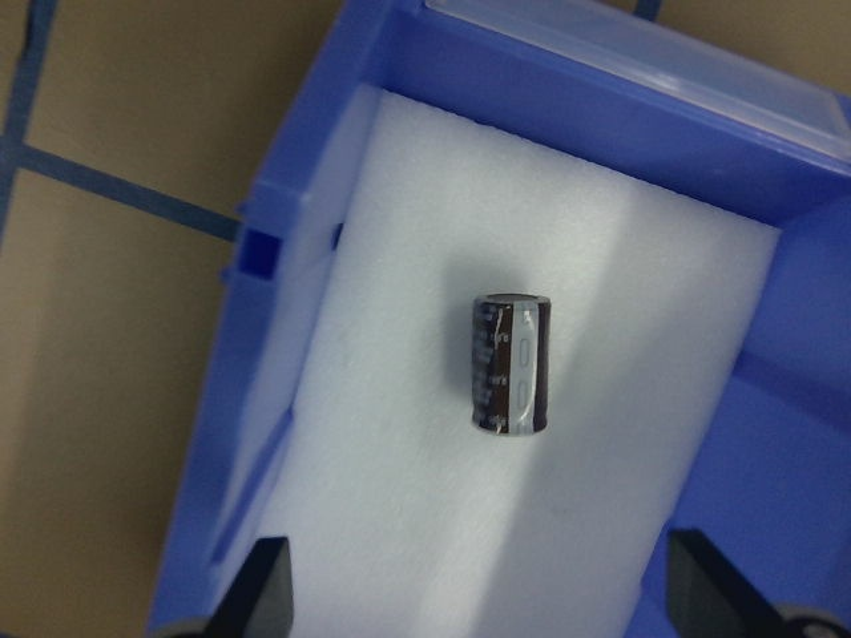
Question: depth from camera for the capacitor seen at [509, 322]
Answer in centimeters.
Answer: 24.9 centimeters

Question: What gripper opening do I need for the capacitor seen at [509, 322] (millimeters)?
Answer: 31 millimeters

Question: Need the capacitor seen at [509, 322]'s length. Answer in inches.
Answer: 2.3 inches

